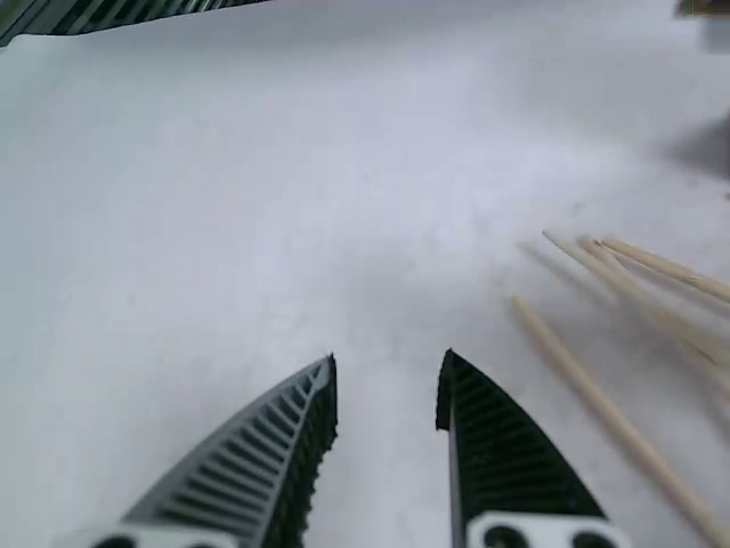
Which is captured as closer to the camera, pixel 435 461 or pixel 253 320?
pixel 435 461

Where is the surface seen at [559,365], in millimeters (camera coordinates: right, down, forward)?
(73, 34, 193)

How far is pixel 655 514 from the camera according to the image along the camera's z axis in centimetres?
16.1

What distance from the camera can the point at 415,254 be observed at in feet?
0.775

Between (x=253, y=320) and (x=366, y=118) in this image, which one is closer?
(x=253, y=320)

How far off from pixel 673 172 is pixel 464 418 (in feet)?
0.600

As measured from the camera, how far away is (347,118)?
12.05 inches

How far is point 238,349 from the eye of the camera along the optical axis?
23.0 cm

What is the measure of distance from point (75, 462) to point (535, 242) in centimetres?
21.8

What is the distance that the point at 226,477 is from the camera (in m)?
0.088

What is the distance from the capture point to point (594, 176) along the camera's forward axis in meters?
0.238

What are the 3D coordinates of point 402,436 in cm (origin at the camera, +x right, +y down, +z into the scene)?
(1.4, 6.0, 19.2)

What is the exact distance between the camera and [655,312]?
0.196 metres

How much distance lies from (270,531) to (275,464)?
0.049 ft

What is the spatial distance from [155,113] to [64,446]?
230 mm

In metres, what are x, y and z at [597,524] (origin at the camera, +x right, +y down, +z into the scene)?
(0.035, 0.038, 0.079)

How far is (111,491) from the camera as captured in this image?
0.683ft

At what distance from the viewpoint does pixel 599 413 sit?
0.593 feet

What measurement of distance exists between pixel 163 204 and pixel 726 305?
0.912 feet

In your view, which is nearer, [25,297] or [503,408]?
[503,408]

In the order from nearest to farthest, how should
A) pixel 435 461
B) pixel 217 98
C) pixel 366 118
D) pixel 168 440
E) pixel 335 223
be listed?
pixel 435 461
pixel 168 440
pixel 335 223
pixel 366 118
pixel 217 98

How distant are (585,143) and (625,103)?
0.109 feet

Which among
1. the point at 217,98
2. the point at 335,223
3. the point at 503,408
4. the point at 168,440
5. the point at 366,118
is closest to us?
the point at 503,408
